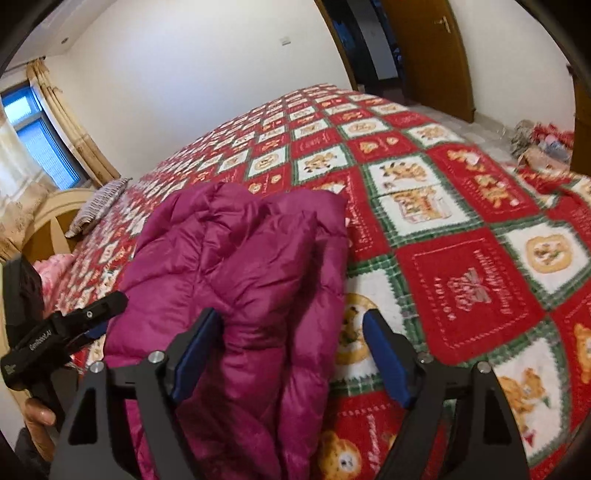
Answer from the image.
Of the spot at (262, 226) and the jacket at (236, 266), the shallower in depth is the jacket at (236, 266).
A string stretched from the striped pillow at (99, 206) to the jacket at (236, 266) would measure 162 centimetres.
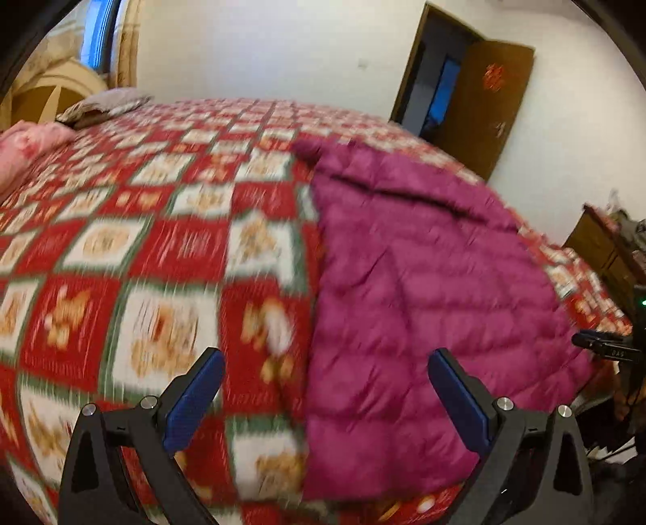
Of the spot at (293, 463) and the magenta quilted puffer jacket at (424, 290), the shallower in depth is the spot at (293, 463).
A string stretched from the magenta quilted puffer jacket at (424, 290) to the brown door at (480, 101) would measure 282 centimetres.
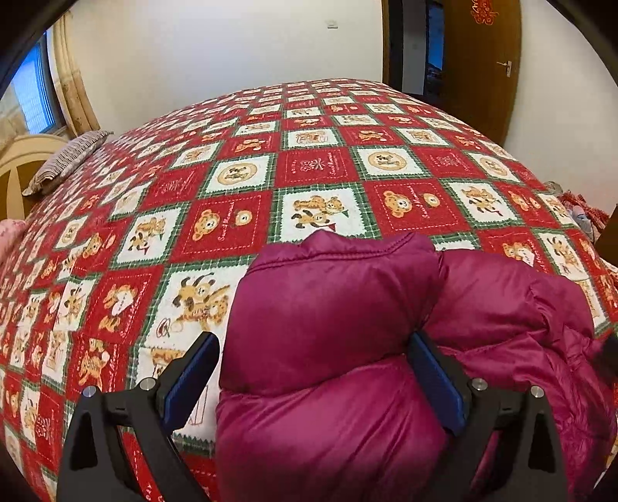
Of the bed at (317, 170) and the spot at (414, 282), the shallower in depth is the spot at (414, 282).
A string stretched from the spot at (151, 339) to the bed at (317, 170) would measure 24 centimetres.
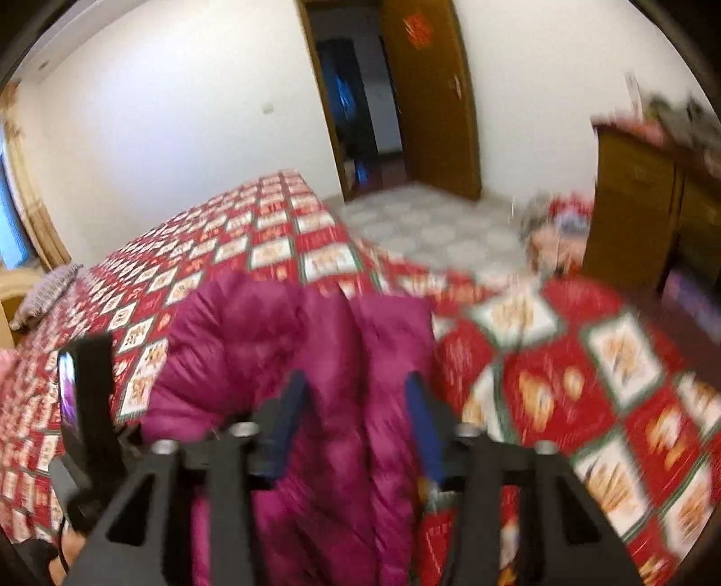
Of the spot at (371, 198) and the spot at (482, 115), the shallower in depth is the spot at (482, 115).
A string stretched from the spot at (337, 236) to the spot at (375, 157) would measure 384 centimetres.
